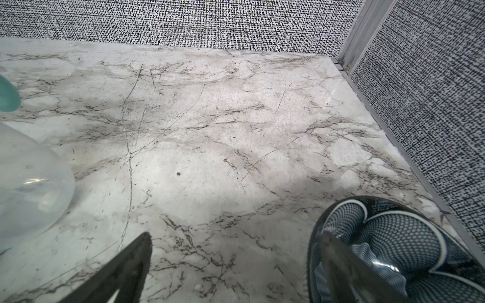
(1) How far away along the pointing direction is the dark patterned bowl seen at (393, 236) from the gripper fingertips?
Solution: Still 0.026 m.
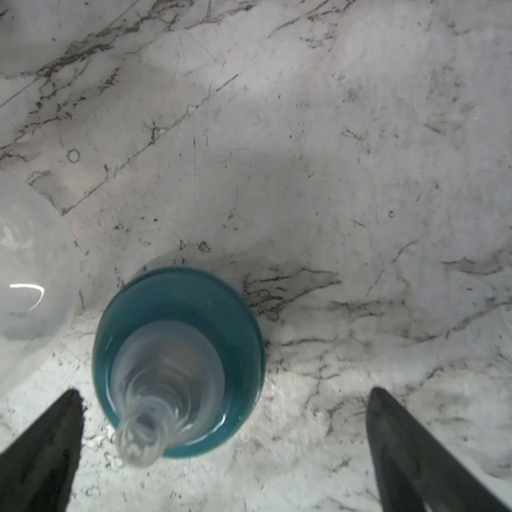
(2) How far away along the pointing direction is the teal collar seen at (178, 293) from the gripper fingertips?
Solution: Still 0.034 m.
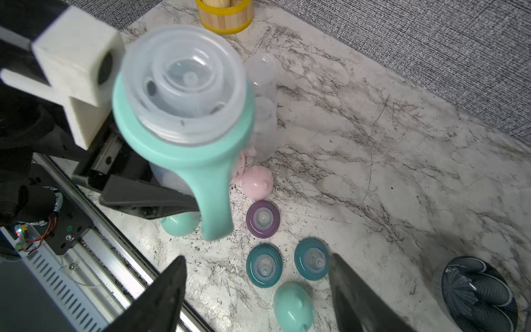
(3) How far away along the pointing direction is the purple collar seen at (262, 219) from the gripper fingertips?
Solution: Still 0.214 m.
